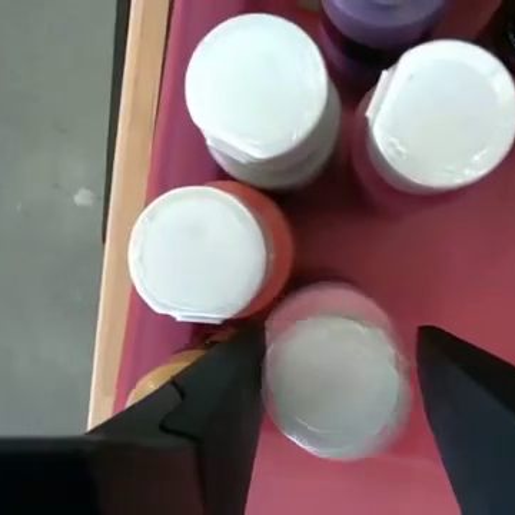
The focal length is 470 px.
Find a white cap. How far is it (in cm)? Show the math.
Position in the image: (196, 249)
Edges: (129, 254), (266, 254)
Apparent size = 266 - 129 = 137 px
Real size: about 2.7 cm
Depth = focal length * real size / apparent size = 470 * 2.7 / 137 = 9.3 cm
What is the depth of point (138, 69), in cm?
18.4
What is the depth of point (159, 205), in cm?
8.9
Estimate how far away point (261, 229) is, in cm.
9.0
